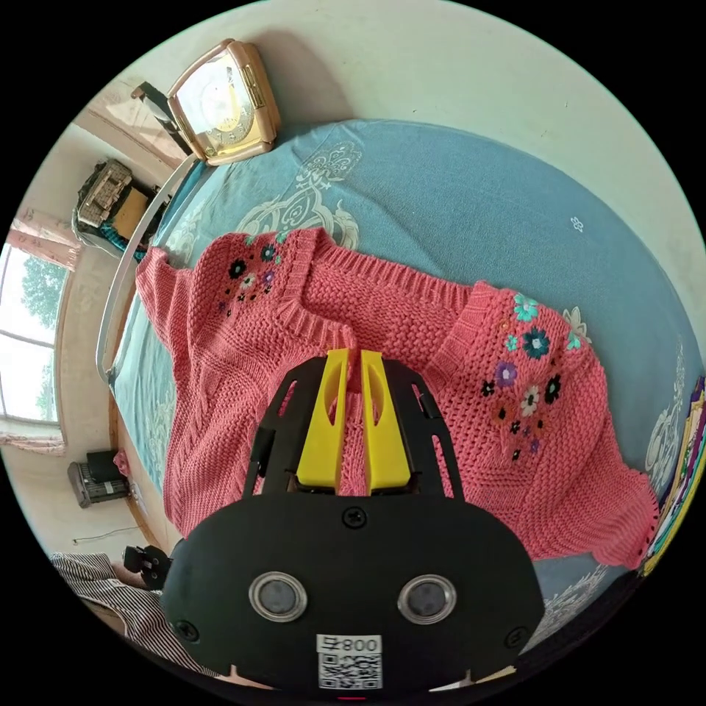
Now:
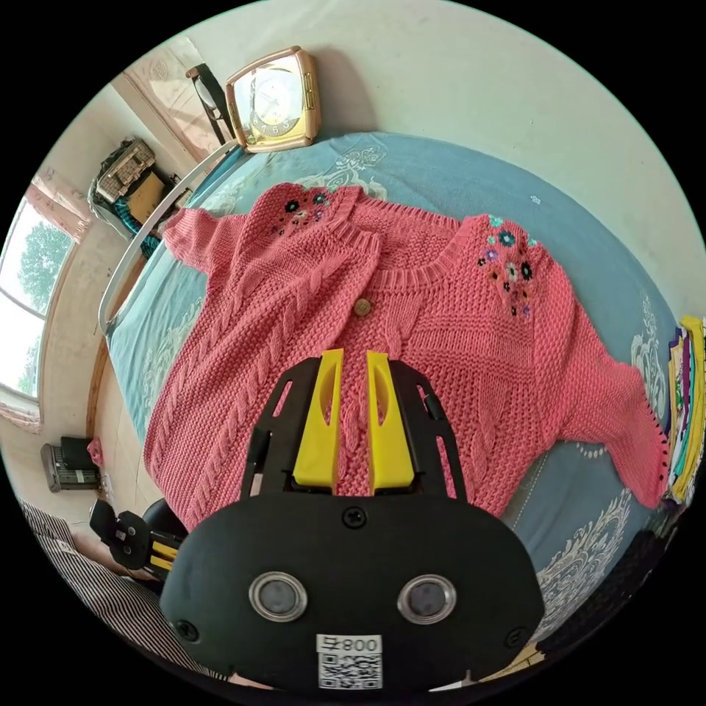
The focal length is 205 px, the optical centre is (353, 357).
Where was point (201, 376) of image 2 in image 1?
[192, 471]
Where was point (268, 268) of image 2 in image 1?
[222, 367]
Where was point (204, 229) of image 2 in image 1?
[164, 289]
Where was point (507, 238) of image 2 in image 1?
[537, 343]
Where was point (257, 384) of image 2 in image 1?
[238, 494]
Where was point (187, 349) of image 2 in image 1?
[175, 439]
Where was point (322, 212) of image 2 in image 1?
[272, 275]
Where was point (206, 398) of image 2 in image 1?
[202, 489]
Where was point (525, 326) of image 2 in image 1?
[526, 468]
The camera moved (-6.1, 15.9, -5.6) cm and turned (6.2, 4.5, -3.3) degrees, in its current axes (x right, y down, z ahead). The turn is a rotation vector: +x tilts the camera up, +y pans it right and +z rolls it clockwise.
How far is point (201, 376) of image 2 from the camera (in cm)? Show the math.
Match in image 1: (192, 471)
Lens distortion: too large to triangulate
Estimated depth ≈ 24.7 cm
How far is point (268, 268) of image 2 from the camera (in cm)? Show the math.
Match in image 1: (222, 367)
Lens distortion: too large to triangulate
Estimated depth ≈ 27.1 cm
